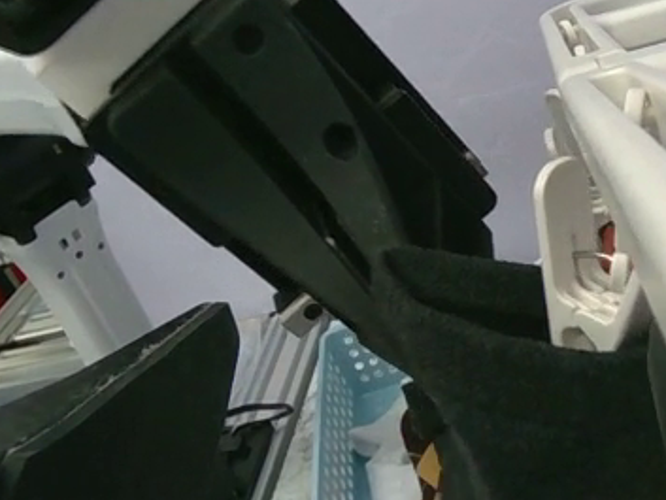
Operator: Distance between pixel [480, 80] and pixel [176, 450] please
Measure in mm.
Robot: 746
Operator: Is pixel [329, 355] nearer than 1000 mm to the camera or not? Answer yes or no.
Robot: Yes.
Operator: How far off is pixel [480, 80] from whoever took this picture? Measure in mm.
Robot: 817
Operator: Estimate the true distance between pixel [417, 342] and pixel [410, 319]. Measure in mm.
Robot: 5
